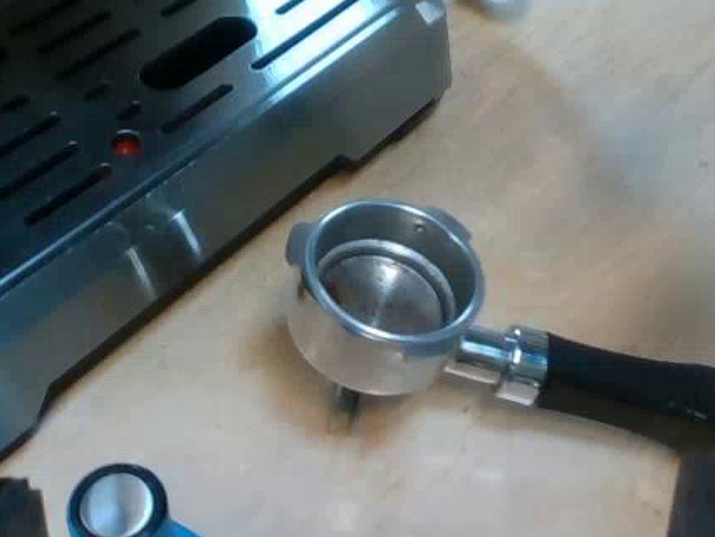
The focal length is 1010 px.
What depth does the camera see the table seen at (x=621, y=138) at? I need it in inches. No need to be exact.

~19 in

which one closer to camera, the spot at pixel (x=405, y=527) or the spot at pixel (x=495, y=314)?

the spot at pixel (x=405, y=527)

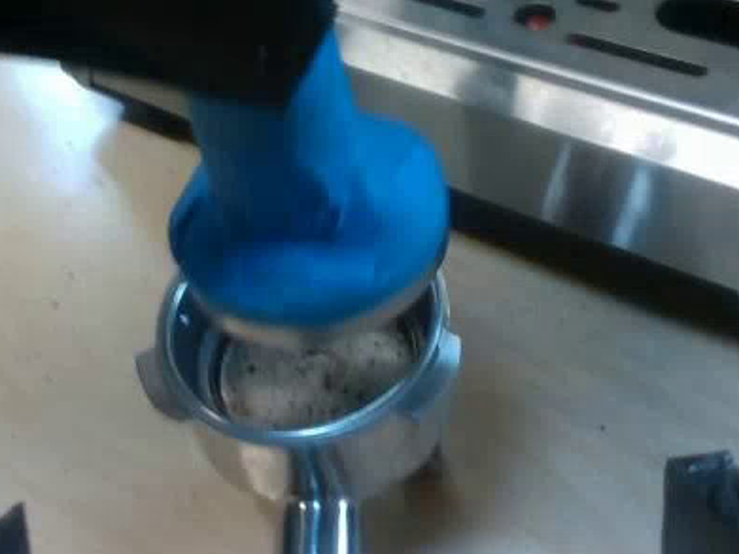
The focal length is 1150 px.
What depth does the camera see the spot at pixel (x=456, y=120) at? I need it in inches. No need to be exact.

~12 in

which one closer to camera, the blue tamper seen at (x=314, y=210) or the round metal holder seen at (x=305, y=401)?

the blue tamper

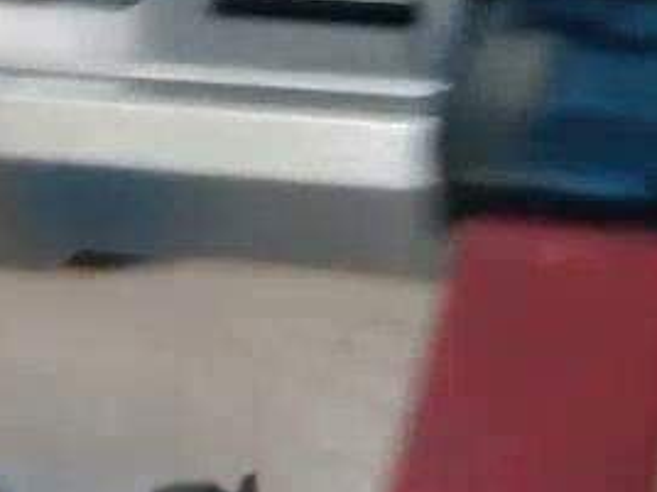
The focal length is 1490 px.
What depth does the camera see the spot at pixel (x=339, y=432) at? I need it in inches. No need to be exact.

~11 in

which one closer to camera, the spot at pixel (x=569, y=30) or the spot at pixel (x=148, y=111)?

the spot at pixel (x=569, y=30)

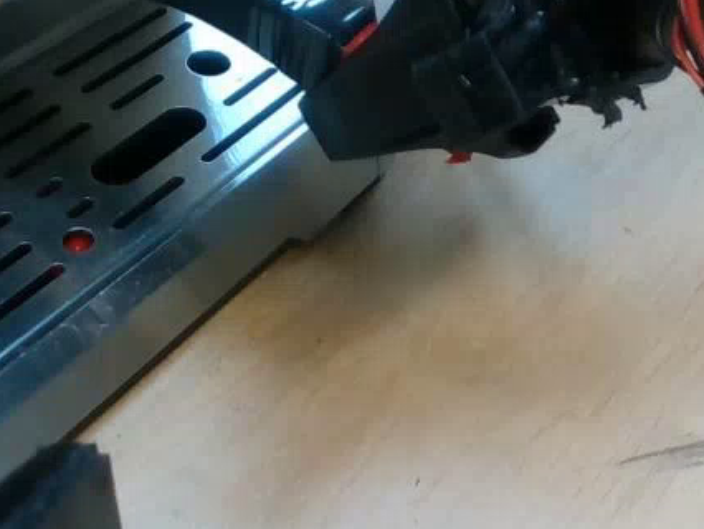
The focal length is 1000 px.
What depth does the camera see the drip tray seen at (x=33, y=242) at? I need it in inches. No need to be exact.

~14 in

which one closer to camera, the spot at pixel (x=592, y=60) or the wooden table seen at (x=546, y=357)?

the spot at pixel (x=592, y=60)

